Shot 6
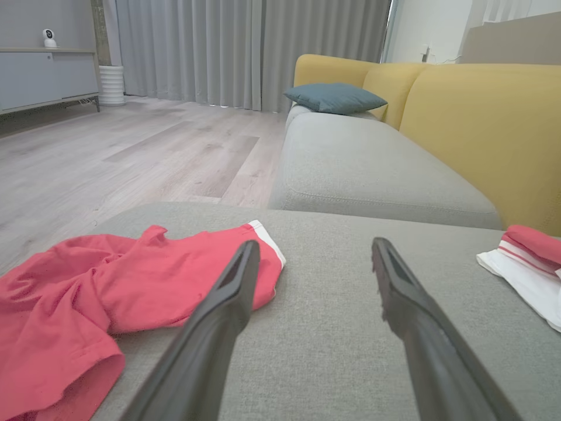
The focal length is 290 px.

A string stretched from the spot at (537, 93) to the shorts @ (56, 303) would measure 947 millimetres.
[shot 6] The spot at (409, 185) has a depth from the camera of 657 millimetres.
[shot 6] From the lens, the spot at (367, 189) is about 639 millimetres away.
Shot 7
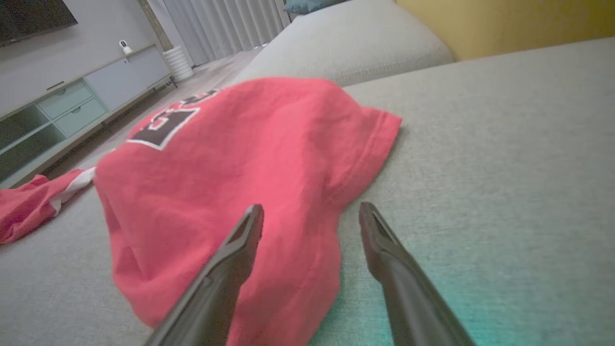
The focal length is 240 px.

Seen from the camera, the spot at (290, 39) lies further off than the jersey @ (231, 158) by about 602 millimetres.
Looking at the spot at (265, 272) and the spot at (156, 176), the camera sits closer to the spot at (265, 272).
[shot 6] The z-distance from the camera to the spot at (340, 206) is 618 millimetres.
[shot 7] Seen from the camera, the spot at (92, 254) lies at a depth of 190 millimetres.
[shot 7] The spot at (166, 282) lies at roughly 117 millimetres from the camera.
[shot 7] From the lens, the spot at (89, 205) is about 261 millimetres away.
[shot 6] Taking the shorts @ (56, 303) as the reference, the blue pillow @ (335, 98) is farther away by 1382 millimetres.
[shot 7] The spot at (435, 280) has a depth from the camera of 102 millimetres.
